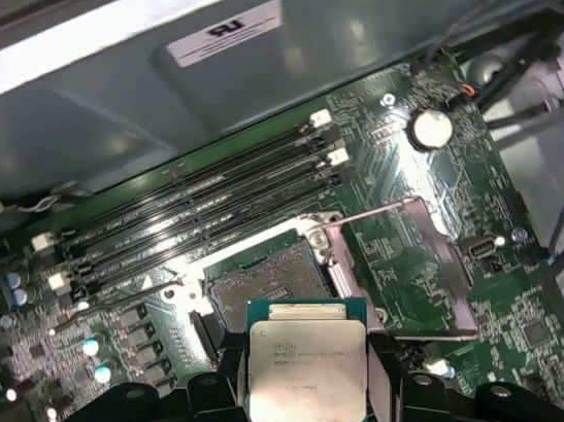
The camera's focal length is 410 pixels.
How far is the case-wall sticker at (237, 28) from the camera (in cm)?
10.7
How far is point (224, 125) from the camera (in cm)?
20.0
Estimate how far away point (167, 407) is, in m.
0.104
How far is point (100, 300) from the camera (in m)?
0.213
